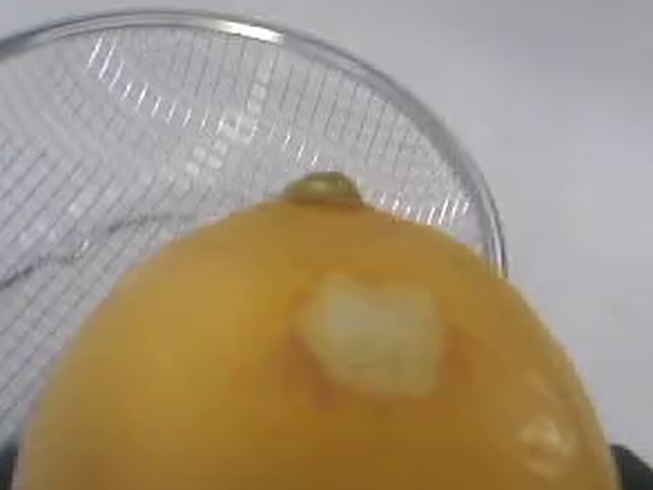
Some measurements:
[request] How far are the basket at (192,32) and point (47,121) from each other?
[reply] About 0.060 meters
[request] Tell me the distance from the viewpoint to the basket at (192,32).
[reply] About 0.386 meters
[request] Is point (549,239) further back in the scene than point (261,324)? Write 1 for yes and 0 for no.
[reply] 1
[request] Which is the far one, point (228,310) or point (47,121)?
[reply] Point (47,121)
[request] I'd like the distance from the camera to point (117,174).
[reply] About 0.385 meters
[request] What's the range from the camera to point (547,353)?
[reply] About 0.097 meters
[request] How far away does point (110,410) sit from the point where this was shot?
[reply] About 0.087 meters
